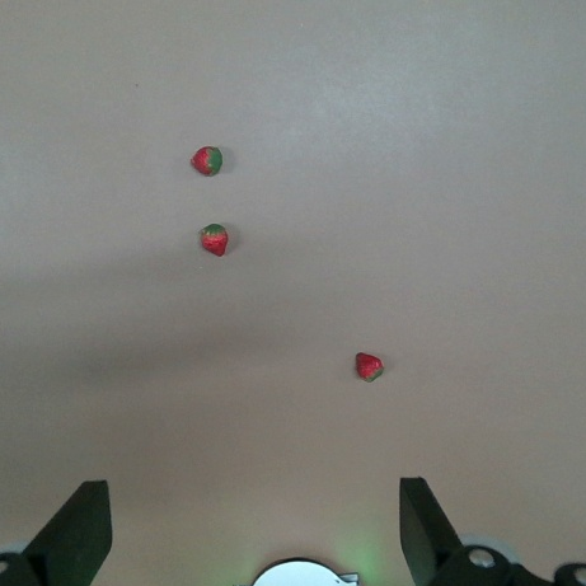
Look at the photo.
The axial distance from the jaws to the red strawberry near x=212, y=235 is 17 in.
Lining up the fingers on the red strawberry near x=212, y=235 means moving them 3 in to the left and 4 in up.
